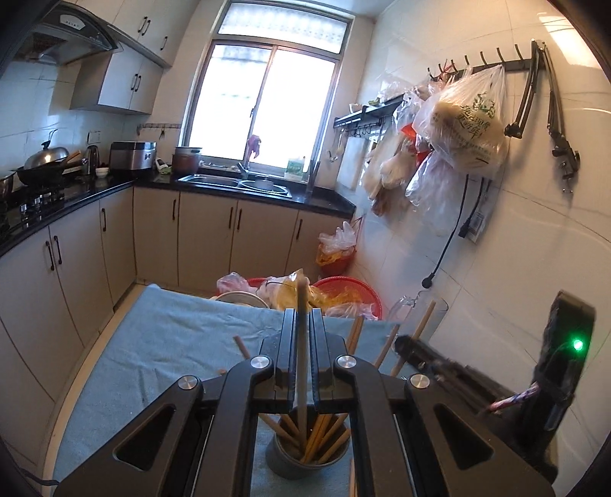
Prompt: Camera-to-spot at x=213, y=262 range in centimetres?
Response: Around 144.7 centimeters

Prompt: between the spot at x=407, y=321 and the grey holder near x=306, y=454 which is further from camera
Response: The spot at x=407, y=321

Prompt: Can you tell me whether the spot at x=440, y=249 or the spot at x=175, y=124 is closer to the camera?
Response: The spot at x=440, y=249

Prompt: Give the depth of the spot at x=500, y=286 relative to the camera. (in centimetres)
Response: Around 42.3 centimeters

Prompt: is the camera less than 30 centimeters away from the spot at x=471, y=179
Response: No

